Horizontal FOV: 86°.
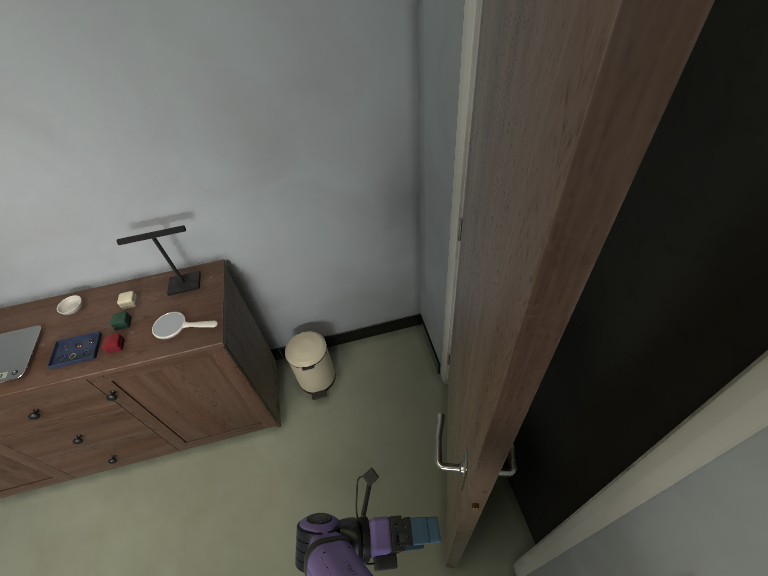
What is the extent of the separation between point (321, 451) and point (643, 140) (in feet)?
6.395

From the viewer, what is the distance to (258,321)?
2.012 m

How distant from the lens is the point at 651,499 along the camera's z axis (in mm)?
644

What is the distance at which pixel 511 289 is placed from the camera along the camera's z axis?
15.96 inches

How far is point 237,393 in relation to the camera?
5.509 ft

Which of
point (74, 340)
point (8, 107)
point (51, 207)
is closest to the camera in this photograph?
point (8, 107)

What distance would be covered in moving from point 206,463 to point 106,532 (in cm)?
45.7

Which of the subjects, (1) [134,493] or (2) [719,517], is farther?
(1) [134,493]

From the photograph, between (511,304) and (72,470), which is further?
(72,470)

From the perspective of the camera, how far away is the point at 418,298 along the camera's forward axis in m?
2.185

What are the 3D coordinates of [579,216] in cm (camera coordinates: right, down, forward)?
(12.7, -4.6, 26.6)

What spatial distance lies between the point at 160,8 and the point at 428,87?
74.2 centimetres

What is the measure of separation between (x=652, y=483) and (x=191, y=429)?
5.745ft

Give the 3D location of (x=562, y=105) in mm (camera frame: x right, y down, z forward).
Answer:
(111, -113, 254)

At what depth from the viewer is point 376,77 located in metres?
1.295

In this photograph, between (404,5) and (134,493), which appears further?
(134,493)

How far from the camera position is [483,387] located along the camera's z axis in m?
0.602

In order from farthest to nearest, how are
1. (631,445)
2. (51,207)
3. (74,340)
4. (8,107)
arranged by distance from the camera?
(74,340)
(51,207)
(8,107)
(631,445)

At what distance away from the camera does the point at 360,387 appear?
2.122 metres

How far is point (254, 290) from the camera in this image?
1.851 m

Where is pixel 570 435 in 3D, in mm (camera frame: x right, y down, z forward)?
(508, 402, 1115)

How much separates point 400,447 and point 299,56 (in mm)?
1622

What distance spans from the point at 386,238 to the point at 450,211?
1.748 feet
